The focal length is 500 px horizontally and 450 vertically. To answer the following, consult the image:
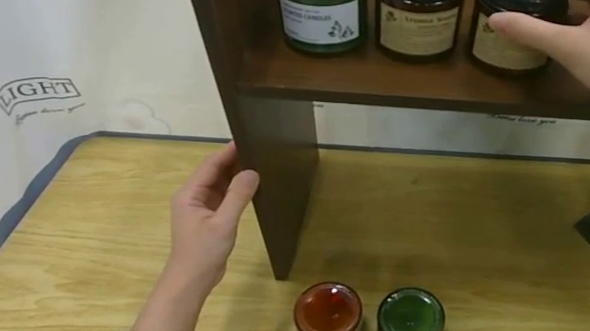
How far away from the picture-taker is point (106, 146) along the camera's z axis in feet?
2.416

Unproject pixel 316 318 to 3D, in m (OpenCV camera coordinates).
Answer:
(0.020, 0.150, 0.456)

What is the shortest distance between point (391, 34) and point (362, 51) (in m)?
0.036

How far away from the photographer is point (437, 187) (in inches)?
24.05

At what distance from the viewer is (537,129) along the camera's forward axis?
58.3 cm

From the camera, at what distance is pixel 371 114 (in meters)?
0.635

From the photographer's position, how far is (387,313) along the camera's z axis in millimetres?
444

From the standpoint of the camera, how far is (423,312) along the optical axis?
439mm

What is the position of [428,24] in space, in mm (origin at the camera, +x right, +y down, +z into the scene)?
(85, -102, 312)

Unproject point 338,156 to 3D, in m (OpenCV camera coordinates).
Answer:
(0.056, -0.013, 0.661)

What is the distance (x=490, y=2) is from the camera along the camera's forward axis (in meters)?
0.301

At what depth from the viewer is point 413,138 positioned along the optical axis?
2.079 feet

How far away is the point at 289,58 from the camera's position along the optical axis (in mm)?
361
